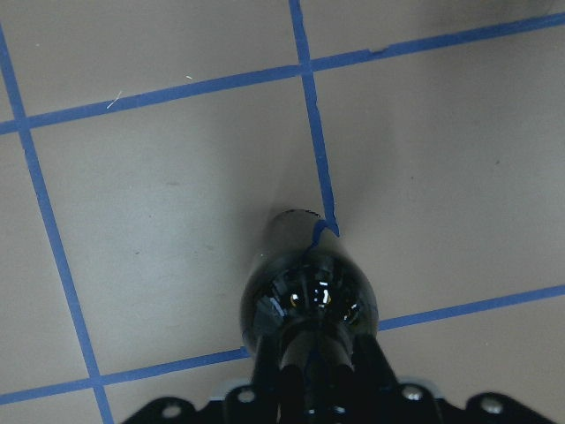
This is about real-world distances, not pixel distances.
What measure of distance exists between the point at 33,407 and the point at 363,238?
0.349 meters

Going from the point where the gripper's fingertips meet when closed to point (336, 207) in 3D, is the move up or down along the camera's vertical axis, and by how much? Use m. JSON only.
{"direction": "up", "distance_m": 0.063}

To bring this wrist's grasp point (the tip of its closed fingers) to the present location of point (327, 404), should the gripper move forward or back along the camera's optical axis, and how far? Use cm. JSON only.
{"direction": "back", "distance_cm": 3.7}

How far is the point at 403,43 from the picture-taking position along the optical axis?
34.2 centimetres

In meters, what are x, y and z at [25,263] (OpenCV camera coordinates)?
(-0.231, 0.044, 0.363)

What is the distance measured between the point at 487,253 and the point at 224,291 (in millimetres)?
243

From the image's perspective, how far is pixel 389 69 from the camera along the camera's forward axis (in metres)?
0.345

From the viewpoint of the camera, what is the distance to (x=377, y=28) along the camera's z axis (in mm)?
339

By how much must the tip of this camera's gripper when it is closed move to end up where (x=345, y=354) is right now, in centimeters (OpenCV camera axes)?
(1.2, -0.2, 0.2)

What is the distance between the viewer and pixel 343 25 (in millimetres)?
337

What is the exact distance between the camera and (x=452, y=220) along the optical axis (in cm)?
36.9

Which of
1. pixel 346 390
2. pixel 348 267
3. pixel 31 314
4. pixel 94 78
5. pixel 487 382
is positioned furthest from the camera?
pixel 487 382

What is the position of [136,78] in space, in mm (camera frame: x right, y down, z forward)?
(-123, -112, 339)

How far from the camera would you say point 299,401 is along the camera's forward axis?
0.408 feet

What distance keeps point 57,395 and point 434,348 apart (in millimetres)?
360

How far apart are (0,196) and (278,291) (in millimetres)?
288

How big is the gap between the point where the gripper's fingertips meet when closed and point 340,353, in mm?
10

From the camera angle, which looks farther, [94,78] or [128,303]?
[128,303]

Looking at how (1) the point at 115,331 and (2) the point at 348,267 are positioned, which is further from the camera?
(1) the point at 115,331

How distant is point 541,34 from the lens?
1.128ft

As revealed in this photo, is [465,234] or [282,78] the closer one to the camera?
[282,78]

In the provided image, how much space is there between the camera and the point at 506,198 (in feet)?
1.205

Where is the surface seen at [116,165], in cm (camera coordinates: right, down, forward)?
(-14.4, -4.1, 35.1)

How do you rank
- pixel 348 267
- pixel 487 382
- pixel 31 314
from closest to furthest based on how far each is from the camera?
1. pixel 348 267
2. pixel 31 314
3. pixel 487 382

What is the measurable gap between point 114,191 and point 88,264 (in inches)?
2.80

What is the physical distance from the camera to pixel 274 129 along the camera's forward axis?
35.0 centimetres

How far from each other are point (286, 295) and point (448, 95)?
0.247 metres
